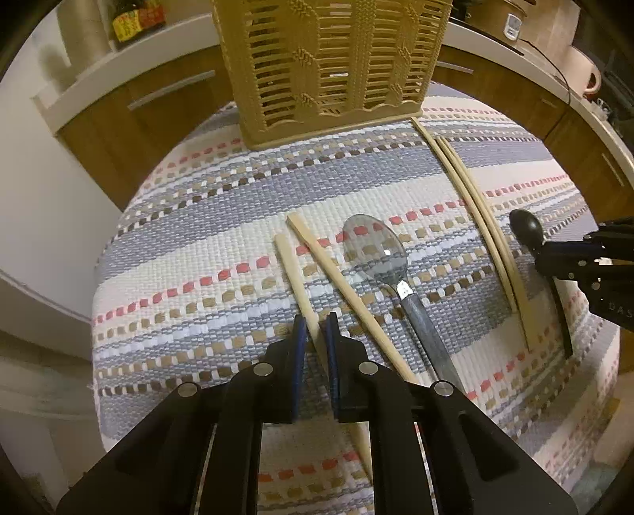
- From this vantage point, how far off is pixel (143, 102)?
- I'd estimate 21.9cm.
- If I drew a straight line from pixel (245, 179) to pixel (143, 102), how long would it be?
- Looks like 26.3cm.
- What's the z-distance of pixel (419, 248) from the camera?
- 13.5cm from the camera.
- Depth comparison between pixel (502, 279) and pixel (427, 71): which is farther?
- That's pixel (427, 71).
- What distance separates pixel (432, 378) from the camera?
- Pixel (432, 378) sits about 10.4cm away.
- For this image, determine the depth of pixel (245, 179).
- Somewhere near 16.0cm.
- what depth is pixel (466, 237) at
- It's about 13.8cm away.
